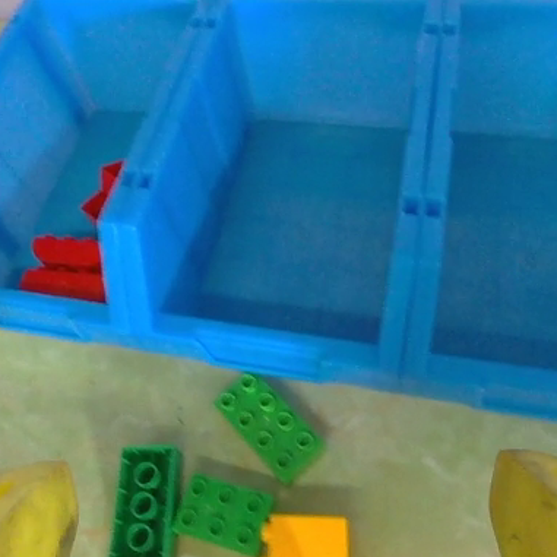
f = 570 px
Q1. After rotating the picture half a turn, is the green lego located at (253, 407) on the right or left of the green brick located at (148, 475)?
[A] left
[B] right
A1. A

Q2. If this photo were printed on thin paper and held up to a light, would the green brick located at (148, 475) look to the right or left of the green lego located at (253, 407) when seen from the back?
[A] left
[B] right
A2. B

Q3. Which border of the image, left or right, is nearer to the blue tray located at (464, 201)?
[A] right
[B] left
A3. A

